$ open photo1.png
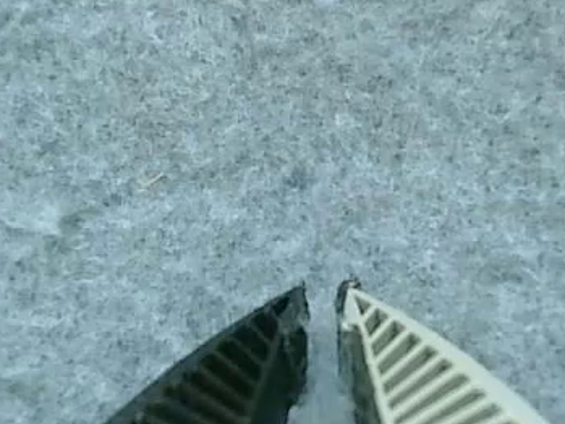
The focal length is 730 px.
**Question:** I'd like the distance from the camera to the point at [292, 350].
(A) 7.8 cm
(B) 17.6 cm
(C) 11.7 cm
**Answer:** C

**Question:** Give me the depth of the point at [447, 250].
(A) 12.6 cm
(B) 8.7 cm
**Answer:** A

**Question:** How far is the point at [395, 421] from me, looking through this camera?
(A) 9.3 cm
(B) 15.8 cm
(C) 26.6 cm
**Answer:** A

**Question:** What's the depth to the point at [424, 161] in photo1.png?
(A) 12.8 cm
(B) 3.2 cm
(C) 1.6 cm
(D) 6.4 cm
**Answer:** A

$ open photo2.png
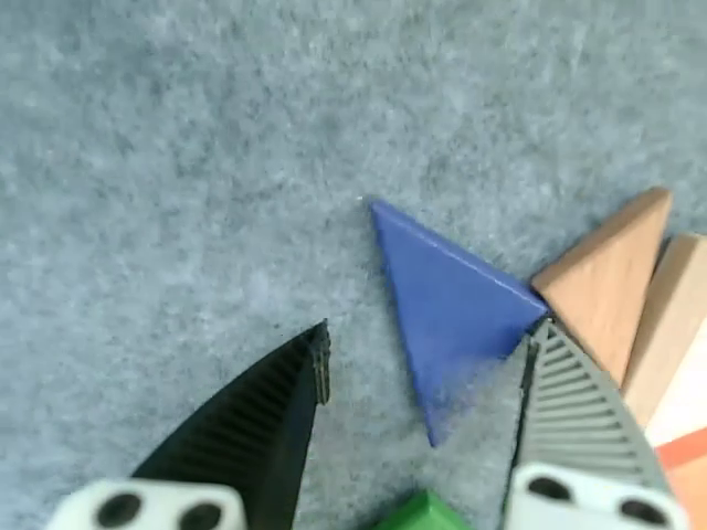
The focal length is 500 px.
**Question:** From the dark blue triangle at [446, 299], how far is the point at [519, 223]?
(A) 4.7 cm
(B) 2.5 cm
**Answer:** B

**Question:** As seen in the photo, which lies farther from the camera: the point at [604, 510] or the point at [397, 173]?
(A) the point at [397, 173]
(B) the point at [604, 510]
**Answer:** A

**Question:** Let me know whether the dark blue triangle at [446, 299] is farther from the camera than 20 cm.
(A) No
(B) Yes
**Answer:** A

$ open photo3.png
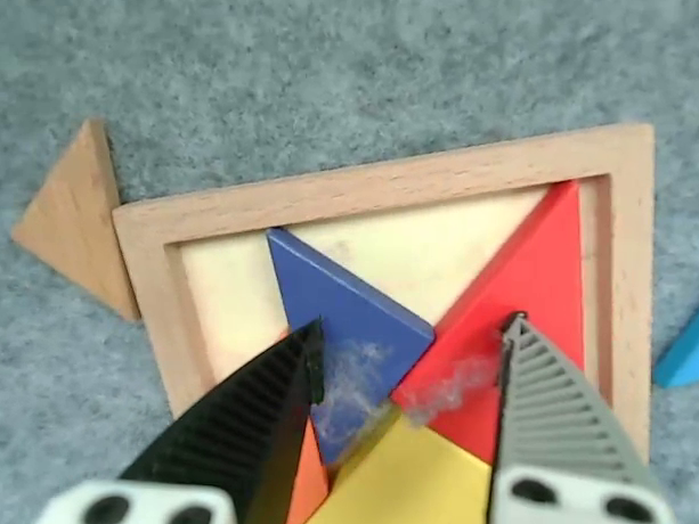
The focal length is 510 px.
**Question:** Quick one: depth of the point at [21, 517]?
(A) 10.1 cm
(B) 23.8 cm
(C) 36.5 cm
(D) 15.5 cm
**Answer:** D

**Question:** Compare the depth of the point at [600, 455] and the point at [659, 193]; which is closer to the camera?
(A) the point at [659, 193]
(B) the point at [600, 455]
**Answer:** B

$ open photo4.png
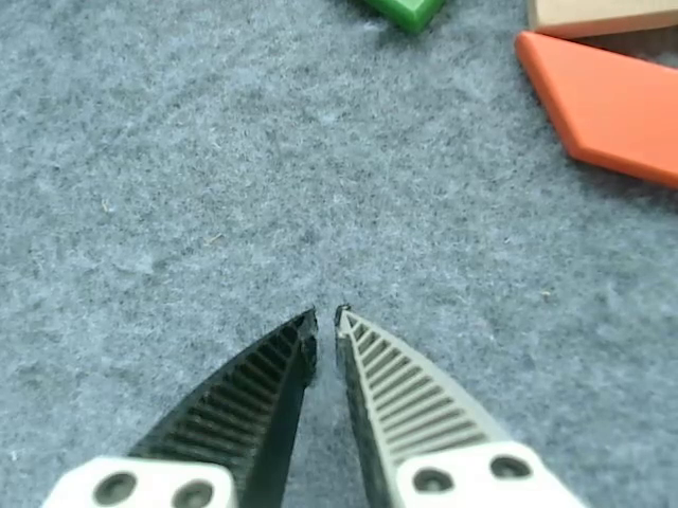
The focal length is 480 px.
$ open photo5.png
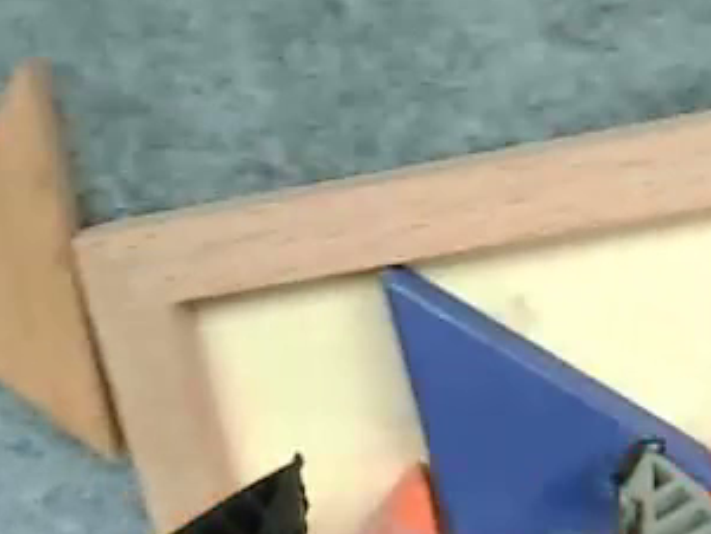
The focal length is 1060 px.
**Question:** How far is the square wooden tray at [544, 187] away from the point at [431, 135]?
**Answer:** 1.6 cm

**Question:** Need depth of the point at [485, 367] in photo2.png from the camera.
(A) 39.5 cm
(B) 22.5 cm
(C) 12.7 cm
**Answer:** C

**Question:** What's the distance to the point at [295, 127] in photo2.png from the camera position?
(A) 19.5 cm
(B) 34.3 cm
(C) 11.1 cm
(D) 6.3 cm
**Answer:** C

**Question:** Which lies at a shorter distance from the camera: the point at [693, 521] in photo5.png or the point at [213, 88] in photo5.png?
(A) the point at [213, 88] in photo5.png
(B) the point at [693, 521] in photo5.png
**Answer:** B

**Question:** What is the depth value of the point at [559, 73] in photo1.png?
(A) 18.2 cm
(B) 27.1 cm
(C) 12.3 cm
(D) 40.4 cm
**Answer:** C

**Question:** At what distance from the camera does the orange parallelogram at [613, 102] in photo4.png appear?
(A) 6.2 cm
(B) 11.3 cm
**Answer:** B

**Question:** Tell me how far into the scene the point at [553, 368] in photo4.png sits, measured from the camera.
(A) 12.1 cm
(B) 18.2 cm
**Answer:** A

